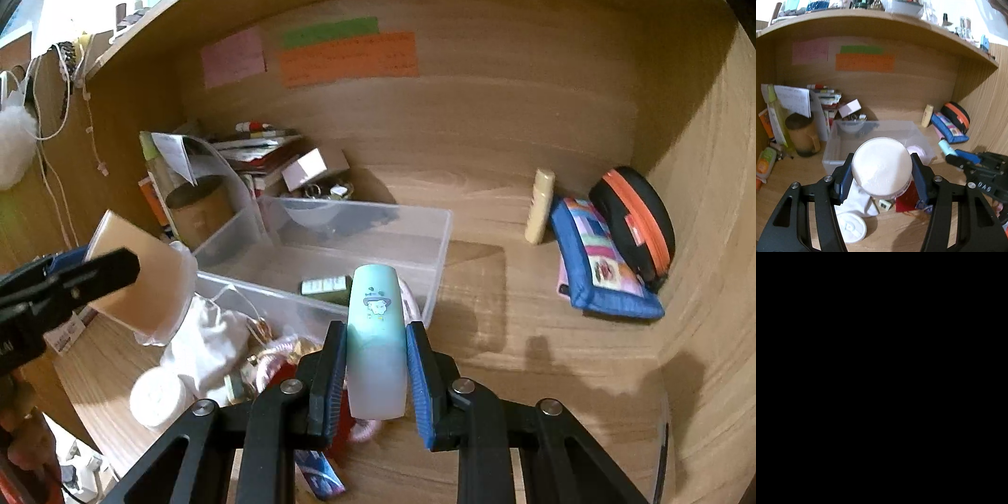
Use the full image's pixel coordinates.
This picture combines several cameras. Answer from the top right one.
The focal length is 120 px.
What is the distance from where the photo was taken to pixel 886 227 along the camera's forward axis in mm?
171

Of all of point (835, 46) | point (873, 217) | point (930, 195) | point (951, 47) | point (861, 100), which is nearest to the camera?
point (930, 195)

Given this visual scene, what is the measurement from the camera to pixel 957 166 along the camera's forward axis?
15.7 centimetres

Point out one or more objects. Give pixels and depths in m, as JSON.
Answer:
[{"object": "round white jar", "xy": [881, 167], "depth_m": 0.101}]

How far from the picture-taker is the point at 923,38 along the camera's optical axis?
0.256 m

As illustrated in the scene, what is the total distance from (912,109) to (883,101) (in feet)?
0.442

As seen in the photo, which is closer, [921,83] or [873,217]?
[873,217]

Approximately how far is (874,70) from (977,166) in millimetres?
404

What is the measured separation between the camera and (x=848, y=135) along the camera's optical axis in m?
0.376

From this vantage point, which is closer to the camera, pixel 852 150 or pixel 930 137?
pixel 852 150

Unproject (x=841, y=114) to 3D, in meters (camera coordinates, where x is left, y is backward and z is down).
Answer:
(0.133, -0.373, -0.038)

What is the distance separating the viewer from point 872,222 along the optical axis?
0.589ft

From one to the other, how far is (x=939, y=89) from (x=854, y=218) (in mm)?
551

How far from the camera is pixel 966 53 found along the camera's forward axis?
10.32 inches

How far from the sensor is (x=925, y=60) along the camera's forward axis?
0.394m

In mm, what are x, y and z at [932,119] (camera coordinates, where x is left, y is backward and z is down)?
(-217, -481, -30)

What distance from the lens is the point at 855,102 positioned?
0.370 meters

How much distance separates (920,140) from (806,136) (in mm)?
312
